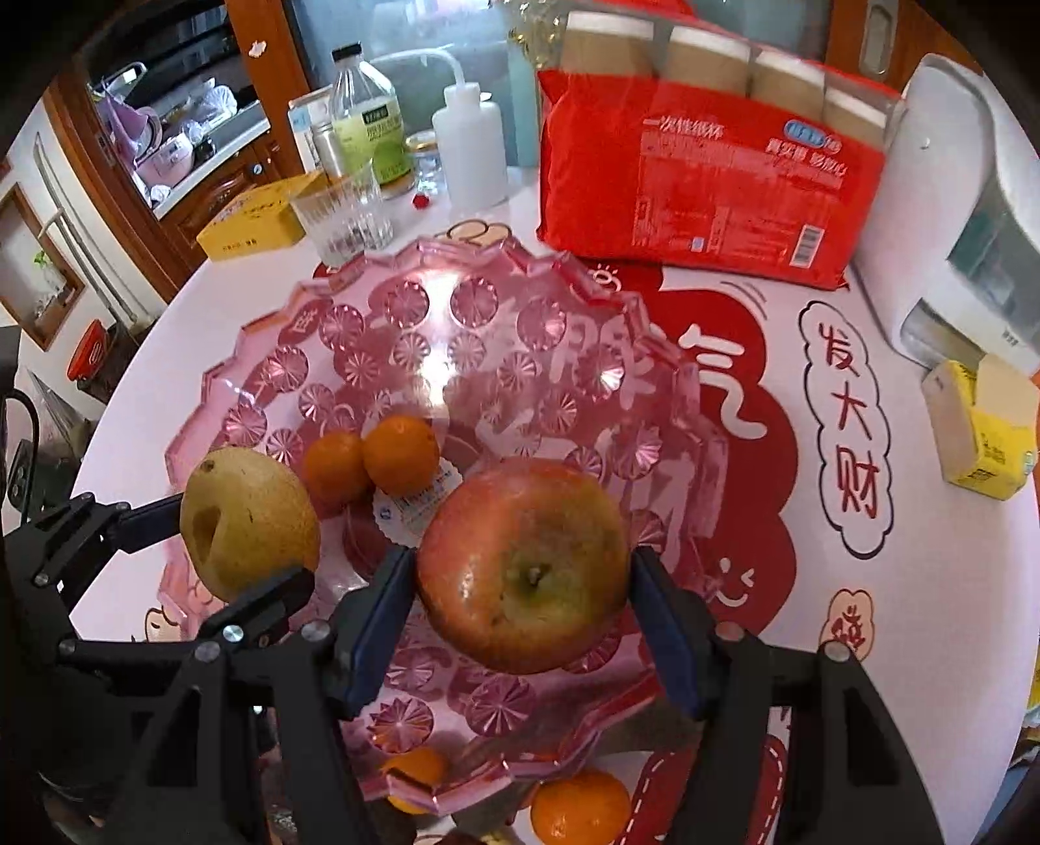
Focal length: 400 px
Planning a pinch grasp on the apple: how wide is it? Report lengths in centimetres. A rough figure will do.
Answer: 6 centimeters
depth of the apple
a. 6 centimeters
b. 10 centimeters
c. 15 centimeters
d. 23 centimeters
Answer: b. 10 centimeters
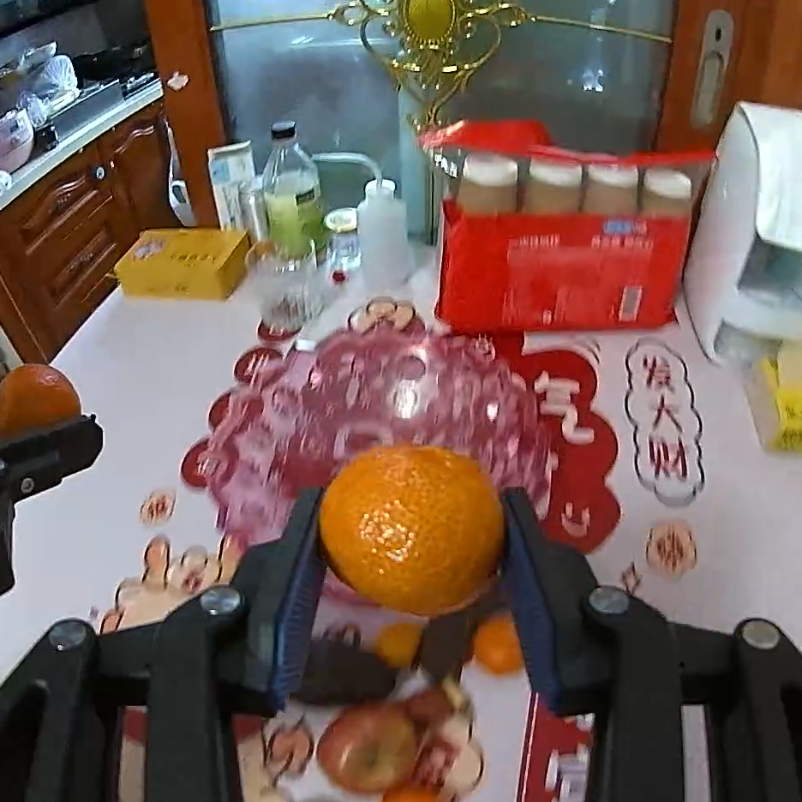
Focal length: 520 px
Planning a pinch grasp on the bright tangerine: how wide is it?
a. 2 centimeters
b. 4 centimeters
Answer: b. 4 centimeters
depth of the yellow box
a. 64 centimeters
b. 109 centimeters
c. 187 centimeters
Answer: a. 64 centimeters
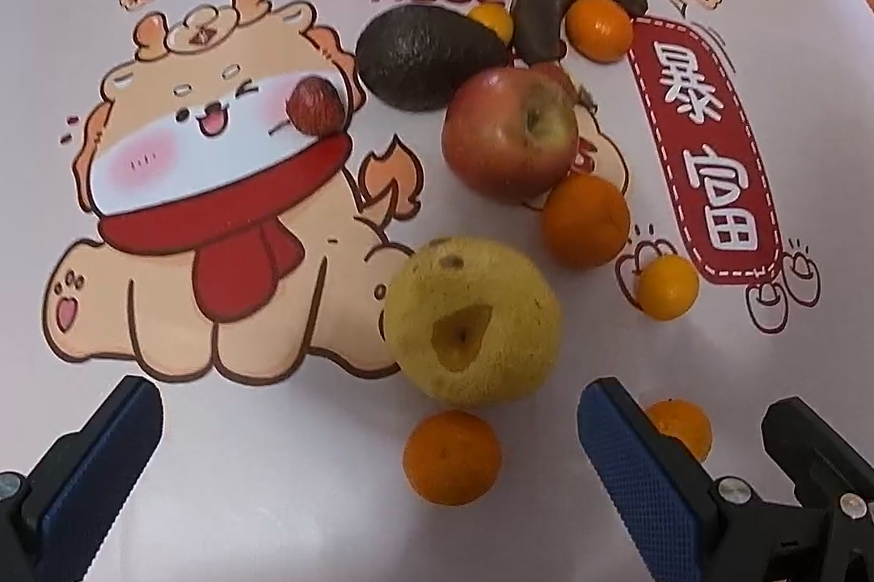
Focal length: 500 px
Planning a pinch grasp on the pear: how wide is it?
a. 2 centimeters
b. 4 centimeters
c. 7 centimeters
d. 1 centimeter
Answer: c. 7 centimeters
depth of the pear
a. 18 centimeters
b. 30 centimeters
c. 10 centimeters
Answer: a. 18 centimeters
